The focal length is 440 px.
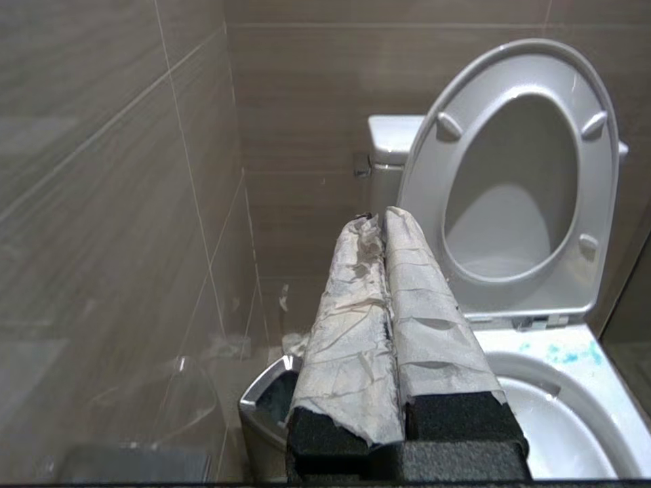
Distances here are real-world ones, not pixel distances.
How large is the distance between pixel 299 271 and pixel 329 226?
161 millimetres

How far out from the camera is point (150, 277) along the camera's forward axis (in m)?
0.489

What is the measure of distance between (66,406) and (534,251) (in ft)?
2.321

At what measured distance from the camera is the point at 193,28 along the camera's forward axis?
63.8 centimetres

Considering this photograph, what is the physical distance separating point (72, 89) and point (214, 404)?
1.825ft

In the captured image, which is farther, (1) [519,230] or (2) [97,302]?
(1) [519,230]

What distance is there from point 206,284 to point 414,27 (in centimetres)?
60.9

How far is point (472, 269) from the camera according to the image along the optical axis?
760mm

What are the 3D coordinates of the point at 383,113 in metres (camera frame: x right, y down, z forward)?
(0.122, -0.276, 0.934)

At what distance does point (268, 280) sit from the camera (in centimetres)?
119.3

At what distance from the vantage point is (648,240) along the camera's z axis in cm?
106.3

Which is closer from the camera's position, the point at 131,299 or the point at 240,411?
the point at 131,299

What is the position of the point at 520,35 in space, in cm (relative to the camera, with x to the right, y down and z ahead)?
(37.7, -40.4, 84.6)

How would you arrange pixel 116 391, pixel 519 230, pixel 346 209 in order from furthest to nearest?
pixel 346 209 → pixel 519 230 → pixel 116 391

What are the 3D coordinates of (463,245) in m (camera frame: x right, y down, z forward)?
(0.233, 0.003, 0.743)

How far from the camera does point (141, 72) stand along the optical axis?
1.536ft

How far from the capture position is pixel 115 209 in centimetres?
41.2

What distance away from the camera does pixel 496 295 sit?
0.778 metres

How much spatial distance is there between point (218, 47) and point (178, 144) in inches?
11.45

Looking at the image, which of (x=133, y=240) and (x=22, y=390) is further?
(x=133, y=240)

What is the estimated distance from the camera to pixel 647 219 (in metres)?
1.064

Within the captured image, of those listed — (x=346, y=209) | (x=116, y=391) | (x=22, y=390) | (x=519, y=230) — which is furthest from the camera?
(x=346, y=209)

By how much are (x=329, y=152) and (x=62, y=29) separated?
2.246ft
